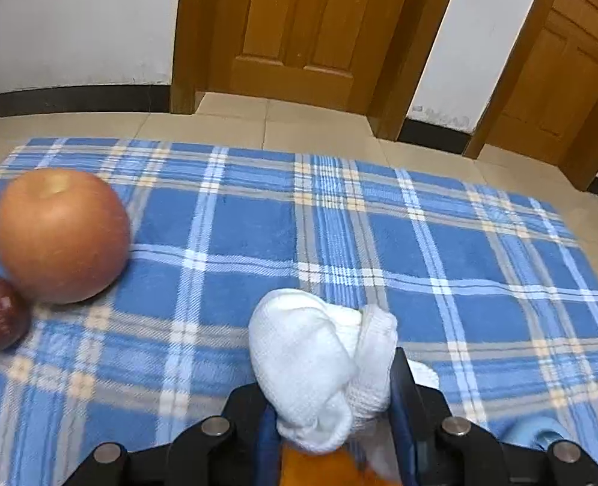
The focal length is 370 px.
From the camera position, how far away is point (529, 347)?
197 millimetres

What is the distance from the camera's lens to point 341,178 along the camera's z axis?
28.5 centimetres

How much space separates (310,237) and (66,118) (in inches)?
63.19

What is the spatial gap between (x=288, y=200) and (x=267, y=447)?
0.638 feet

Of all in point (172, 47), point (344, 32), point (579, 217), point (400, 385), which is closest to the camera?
point (400, 385)

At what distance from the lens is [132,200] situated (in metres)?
0.232

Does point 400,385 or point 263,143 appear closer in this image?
point 400,385

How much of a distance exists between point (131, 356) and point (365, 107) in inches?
67.34

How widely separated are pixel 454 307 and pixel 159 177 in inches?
8.67

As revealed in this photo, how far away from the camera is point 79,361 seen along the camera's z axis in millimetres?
151

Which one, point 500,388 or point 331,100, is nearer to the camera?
point 500,388

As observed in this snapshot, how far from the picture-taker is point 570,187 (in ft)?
5.693

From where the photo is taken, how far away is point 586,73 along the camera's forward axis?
1.420m

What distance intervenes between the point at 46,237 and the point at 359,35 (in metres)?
1.607

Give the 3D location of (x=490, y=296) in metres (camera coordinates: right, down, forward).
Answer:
(0.128, 0.035, 0.222)

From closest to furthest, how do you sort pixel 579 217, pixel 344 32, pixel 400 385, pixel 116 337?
pixel 400 385
pixel 116 337
pixel 344 32
pixel 579 217

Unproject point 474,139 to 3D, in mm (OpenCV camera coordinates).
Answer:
(812, -501, 1552)

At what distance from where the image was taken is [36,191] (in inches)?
5.58

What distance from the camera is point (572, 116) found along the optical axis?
1.630 m

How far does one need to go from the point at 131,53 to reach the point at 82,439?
149.3 centimetres

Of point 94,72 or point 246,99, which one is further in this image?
point 246,99

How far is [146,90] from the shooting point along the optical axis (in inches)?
53.08

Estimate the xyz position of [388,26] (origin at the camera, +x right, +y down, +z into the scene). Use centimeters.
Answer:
(36.0, -94.9, 137.5)
